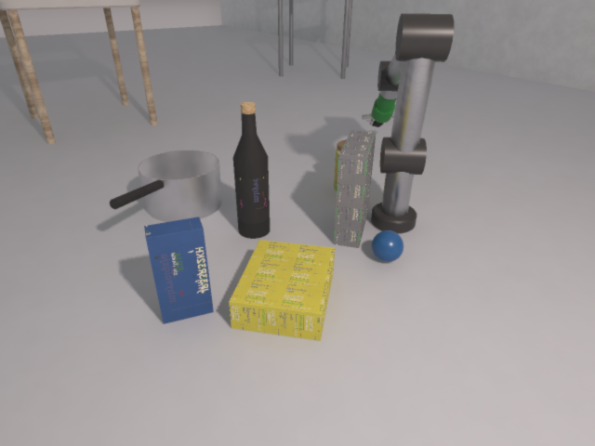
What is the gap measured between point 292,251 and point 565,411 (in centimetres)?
49.7

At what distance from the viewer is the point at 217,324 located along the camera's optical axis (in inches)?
28.86

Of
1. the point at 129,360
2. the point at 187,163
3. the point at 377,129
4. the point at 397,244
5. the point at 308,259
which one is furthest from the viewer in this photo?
the point at 377,129

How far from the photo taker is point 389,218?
99.0cm

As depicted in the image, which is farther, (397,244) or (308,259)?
(397,244)

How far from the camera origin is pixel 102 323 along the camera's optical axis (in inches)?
28.86

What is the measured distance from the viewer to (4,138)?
155.8 centimetres

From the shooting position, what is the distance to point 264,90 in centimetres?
225.5

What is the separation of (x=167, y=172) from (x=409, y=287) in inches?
28.16

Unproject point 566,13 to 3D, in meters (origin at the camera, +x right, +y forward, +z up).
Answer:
(1.466, 2.291, 1.142)

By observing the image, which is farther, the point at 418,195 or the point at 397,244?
the point at 418,195

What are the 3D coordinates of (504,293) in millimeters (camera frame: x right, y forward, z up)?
(399, 813, -136)

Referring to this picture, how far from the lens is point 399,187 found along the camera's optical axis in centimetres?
95.9

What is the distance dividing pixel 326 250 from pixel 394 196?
250 millimetres

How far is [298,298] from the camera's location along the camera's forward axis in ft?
2.301

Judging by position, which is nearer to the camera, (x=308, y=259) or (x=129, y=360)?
(x=129, y=360)

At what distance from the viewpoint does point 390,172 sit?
945 millimetres

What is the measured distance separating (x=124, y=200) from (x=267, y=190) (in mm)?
297

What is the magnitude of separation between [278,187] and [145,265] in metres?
0.467

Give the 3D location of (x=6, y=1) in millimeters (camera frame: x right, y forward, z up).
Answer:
(-890, 1284, 677)

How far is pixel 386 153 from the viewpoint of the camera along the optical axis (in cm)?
91.5

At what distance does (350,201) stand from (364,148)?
11.4 cm

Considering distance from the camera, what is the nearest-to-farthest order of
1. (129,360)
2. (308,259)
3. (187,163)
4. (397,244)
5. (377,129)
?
(129,360) → (308,259) → (397,244) → (187,163) → (377,129)
